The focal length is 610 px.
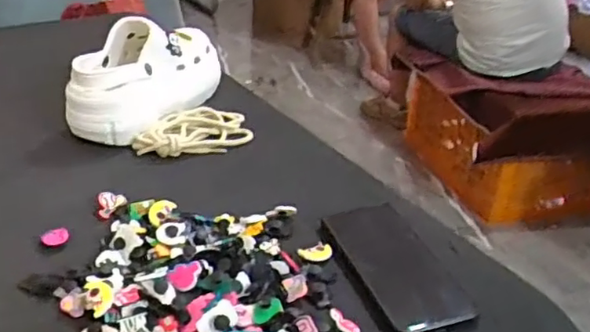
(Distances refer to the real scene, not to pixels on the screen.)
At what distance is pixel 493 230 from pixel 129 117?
58.11 inches

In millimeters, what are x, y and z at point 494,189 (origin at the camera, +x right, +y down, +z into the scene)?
(613, 71, 1879)

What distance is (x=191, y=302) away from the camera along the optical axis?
1.541ft

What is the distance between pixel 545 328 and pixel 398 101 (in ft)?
7.124

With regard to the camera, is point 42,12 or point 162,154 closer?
point 162,154

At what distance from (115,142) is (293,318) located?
344 mm

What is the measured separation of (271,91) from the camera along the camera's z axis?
2.648 m

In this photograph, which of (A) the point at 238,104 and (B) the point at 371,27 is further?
(B) the point at 371,27

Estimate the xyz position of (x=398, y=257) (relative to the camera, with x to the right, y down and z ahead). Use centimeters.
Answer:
(9.1, 8.0, 53.5)

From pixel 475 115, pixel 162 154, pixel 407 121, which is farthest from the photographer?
pixel 407 121

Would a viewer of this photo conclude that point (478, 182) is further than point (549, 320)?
Yes

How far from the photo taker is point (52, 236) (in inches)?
21.66

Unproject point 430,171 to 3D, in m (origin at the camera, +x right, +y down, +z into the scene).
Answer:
(0.530, 0.023, 2.397)

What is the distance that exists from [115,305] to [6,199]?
0.749 ft

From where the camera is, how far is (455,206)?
2029 mm

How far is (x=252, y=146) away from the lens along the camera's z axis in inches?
28.39

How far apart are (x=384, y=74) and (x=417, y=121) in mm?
335

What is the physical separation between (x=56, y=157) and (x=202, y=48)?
249 mm

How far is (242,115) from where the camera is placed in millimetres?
783

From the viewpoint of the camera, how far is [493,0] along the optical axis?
202.0cm

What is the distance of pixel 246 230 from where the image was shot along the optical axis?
0.563 m

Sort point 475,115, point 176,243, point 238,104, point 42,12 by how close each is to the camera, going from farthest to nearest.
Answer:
point 475,115 → point 42,12 → point 238,104 → point 176,243

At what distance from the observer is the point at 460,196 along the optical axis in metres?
2.181
